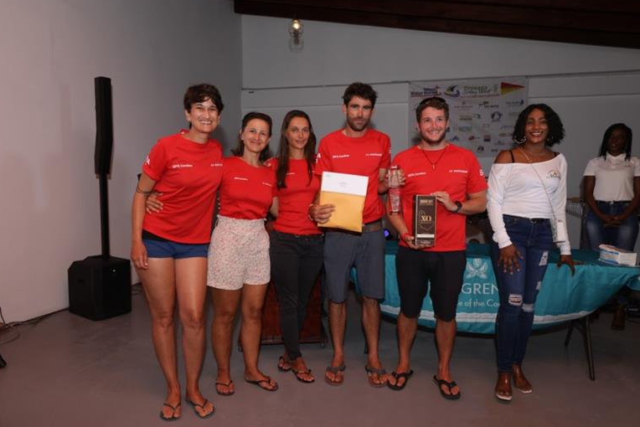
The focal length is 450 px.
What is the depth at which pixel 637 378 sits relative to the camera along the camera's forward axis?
9.52 feet

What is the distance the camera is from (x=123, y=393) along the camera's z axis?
8.78 feet

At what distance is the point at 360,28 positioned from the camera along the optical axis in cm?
694

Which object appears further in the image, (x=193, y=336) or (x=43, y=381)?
(x=43, y=381)

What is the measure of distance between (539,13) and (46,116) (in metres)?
5.49

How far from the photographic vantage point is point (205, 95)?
7.36ft

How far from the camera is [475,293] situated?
10.2 ft

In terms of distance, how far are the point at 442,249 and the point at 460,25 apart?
16.1 feet

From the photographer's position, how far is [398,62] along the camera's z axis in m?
6.81

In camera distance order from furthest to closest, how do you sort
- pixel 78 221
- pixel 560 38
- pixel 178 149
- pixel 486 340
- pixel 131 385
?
pixel 560 38 > pixel 78 221 > pixel 486 340 > pixel 131 385 > pixel 178 149

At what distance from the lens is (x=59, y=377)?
2894 millimetres

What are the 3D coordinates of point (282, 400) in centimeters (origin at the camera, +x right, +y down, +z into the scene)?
(-21, 106, 258)

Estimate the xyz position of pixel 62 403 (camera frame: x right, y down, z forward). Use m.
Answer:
(-1.44, 1.07, 2.56)

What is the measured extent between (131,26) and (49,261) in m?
2.67

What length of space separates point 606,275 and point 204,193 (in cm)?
252

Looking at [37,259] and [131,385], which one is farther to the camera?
[37,259]

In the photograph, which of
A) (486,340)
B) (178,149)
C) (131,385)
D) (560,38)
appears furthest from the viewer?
(560,38)

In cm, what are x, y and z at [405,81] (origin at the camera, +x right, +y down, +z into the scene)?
(127, -197, 678)

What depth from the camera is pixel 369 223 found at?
2.64 meters

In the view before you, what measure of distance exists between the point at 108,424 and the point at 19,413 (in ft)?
1.76

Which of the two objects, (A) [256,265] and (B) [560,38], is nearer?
(A) [256,265]

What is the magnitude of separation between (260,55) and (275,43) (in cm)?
31

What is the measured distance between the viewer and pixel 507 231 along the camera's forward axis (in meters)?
2.59
